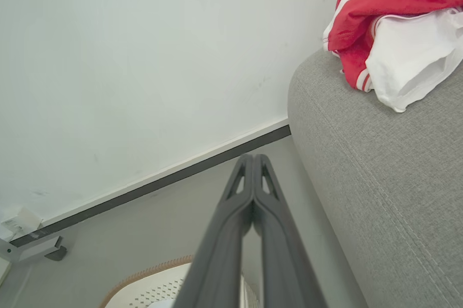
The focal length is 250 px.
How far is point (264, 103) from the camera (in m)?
0.747
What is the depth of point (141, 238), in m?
0.755
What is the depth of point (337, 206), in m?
0.275
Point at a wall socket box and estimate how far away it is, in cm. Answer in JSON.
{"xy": [23, 223], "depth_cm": 85.6}
